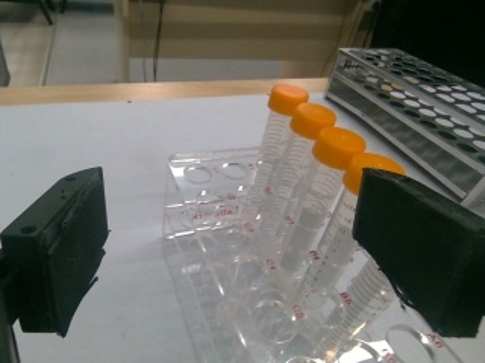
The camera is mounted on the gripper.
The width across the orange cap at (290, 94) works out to 1.6 centimeters.
